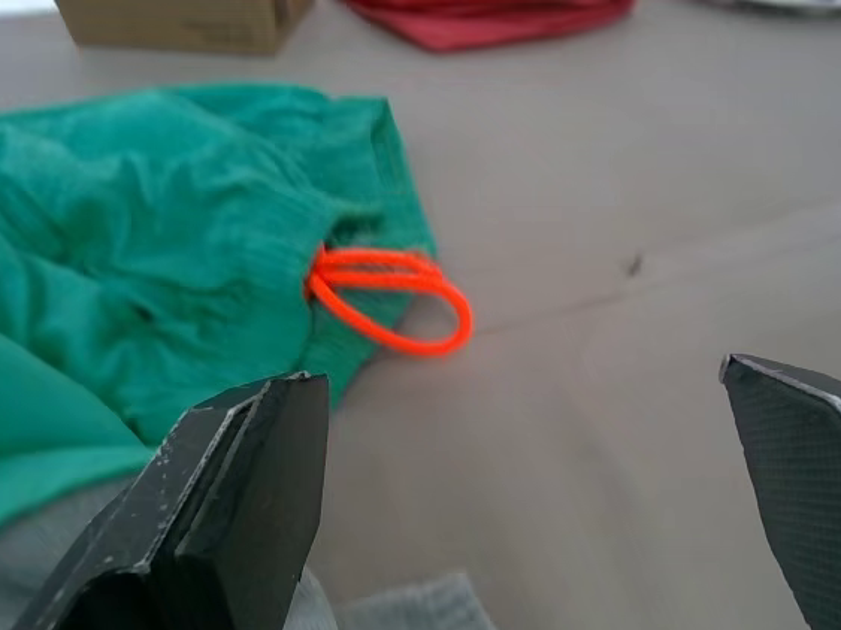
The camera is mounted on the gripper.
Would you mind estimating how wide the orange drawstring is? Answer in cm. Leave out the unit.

3.5

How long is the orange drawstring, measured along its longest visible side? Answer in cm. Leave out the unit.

6.2

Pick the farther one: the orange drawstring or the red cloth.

red cloth

